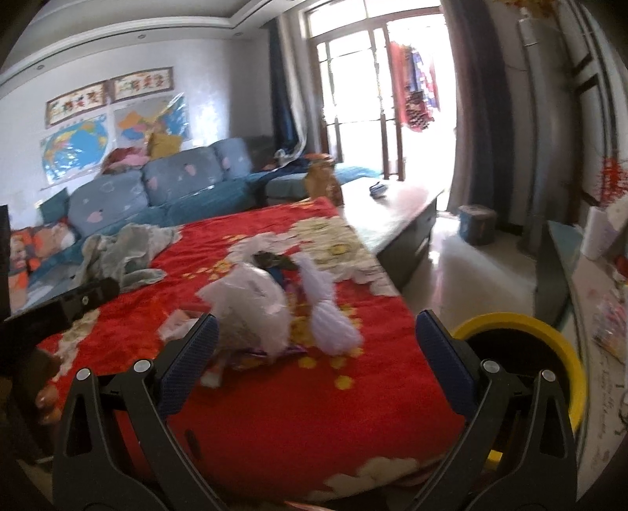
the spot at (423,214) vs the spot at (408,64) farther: The spot at (408,64).
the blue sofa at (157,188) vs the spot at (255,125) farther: The spot at (255,125).
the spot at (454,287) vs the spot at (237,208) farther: The spot at (237,208).
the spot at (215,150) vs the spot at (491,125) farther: The spot at (215,150).
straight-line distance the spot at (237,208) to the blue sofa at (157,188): 1.0 meters.
